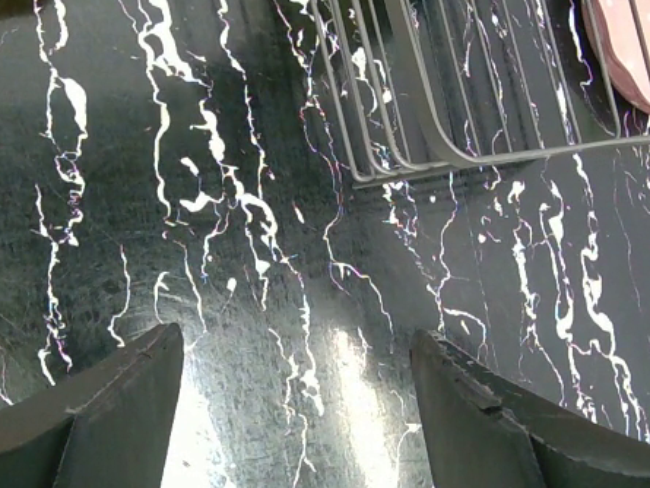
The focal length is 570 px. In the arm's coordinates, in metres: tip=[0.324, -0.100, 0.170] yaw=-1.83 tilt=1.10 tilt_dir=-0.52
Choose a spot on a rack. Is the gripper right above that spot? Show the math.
Rack: at (460, 65)
Going straight down, the gripper lands at: (158, 354)
Error right in the picture ≈ 0.204 m
Error up in the picture ≈ 0.211 m
Picture right, in the arm's axes = (cos(yaw), sin(yaw)) = (cos(-1.83), sin(-1.83)) = (-0.256, -0.967)
Picture up, in the arm's axes = (-sin(yaw), cos(yaw)) = (0.967, -0.256)
Move = error right × picture right + error up × picture up = 0.204 × (-0.256, -0.967) + 0.211 × (0.967, -0.256) = (0.152, -0.251) m
New position = tip + move = (0.324, -0.100) + (0.152, -0.251) = (0.476, -0.351) m
Length of the move = √(0.152² + (-0.251)²) = 0.293 m
Lined up (within 0.02 m)? 0.293 ≥ 0.02, so no
